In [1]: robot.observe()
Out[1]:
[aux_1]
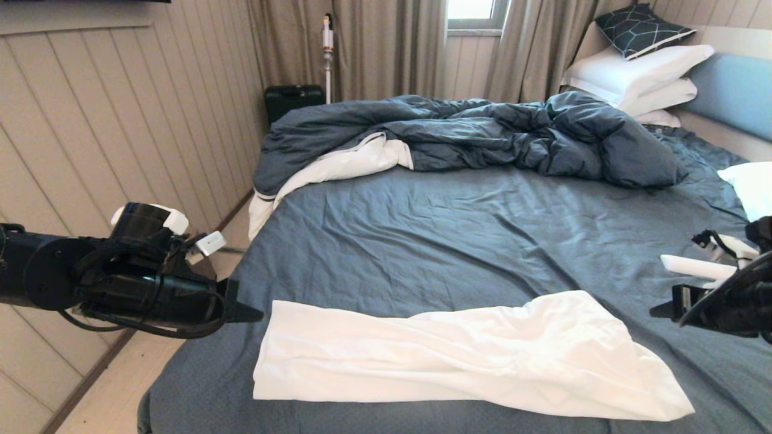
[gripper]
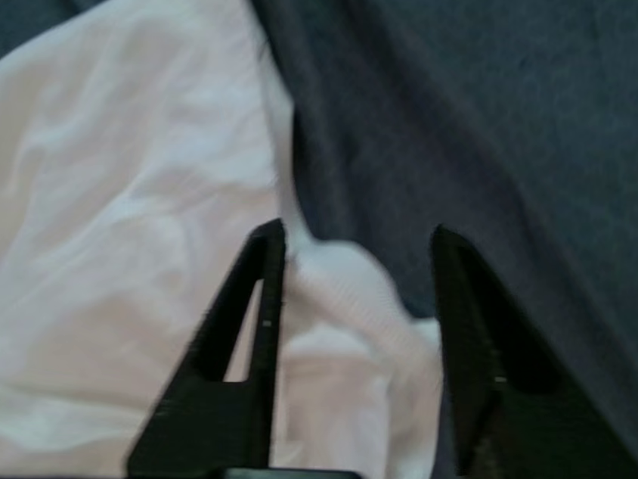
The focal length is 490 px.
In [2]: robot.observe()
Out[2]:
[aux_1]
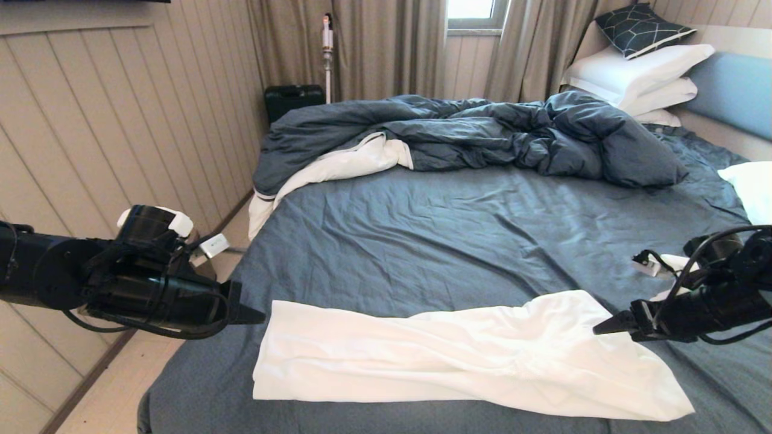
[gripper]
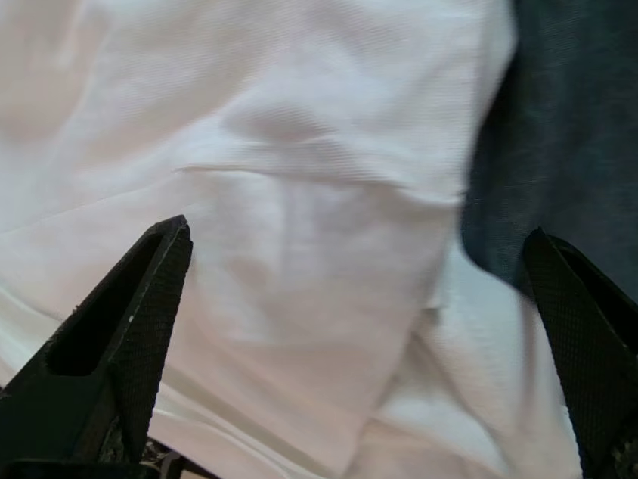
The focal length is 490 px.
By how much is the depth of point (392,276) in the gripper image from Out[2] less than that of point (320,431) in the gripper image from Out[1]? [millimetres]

73 mm

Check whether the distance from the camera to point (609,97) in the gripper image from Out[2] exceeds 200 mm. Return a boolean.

false

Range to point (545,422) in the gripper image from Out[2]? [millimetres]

120 mm

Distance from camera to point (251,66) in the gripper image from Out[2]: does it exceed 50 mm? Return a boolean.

true

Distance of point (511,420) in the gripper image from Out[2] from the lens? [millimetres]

120 mm

